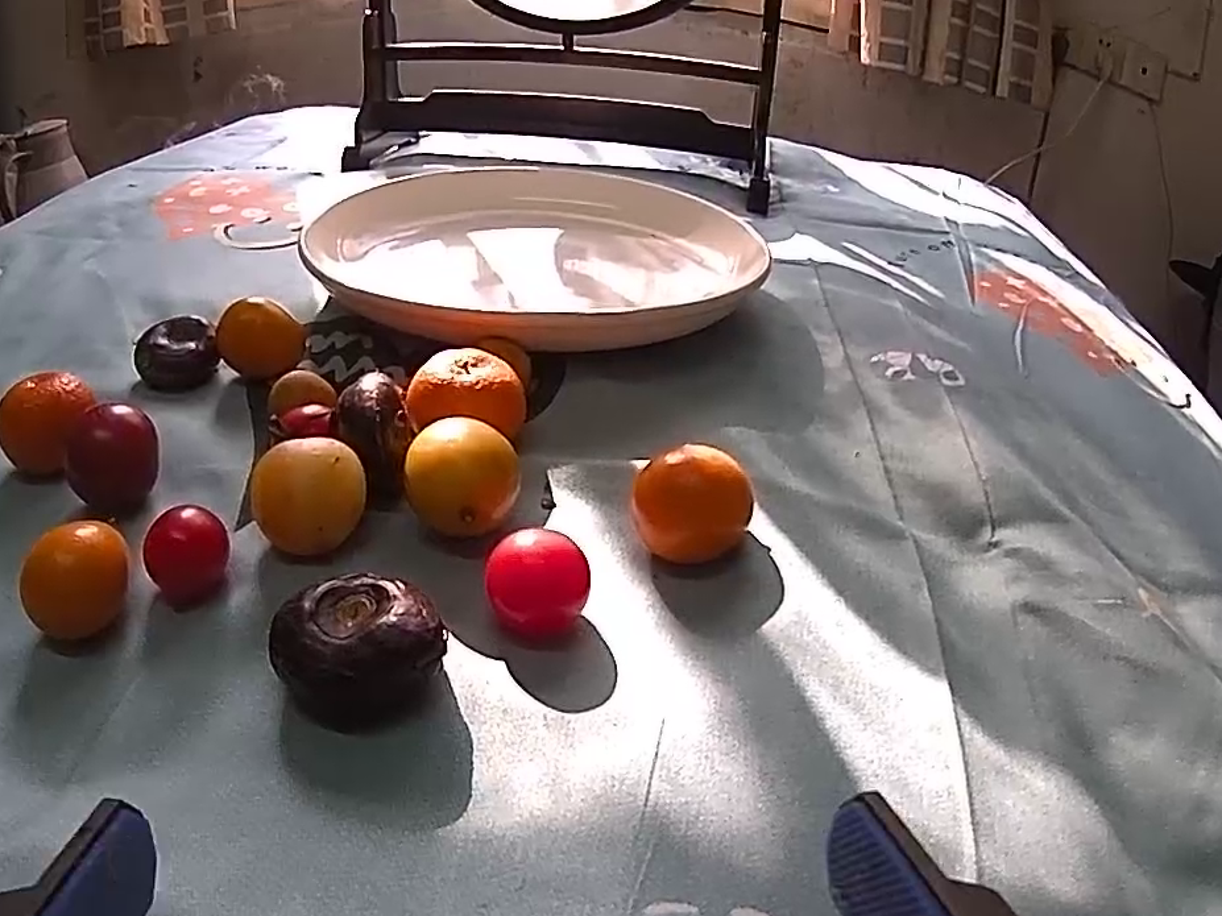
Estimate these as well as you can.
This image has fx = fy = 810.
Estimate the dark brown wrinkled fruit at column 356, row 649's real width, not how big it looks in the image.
Approximately 44mm.
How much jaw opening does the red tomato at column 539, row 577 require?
Approximately 30mm.
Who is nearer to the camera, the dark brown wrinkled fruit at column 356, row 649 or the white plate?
The dark brown wrinkled fruit.
